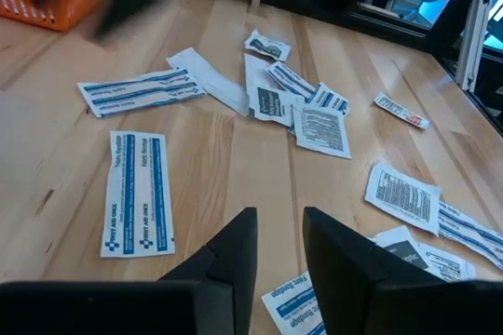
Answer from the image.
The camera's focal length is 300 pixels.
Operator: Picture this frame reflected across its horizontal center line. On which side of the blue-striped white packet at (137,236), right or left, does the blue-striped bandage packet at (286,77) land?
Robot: right
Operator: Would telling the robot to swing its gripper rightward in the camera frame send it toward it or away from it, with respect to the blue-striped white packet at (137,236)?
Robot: away from it
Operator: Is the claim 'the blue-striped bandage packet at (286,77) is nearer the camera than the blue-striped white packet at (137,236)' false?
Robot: yes
